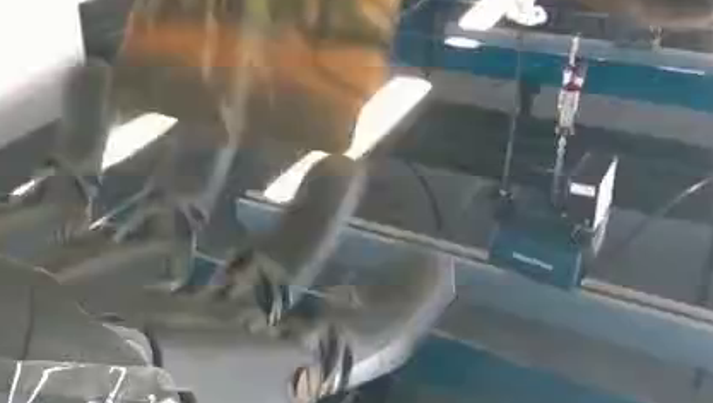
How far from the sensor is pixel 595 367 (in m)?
2.329

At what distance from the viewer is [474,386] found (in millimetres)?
2303

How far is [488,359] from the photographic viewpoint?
2.245 meters

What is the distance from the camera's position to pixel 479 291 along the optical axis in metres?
2.392

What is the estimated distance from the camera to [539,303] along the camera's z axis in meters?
2.308

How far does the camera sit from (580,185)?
201.4cm
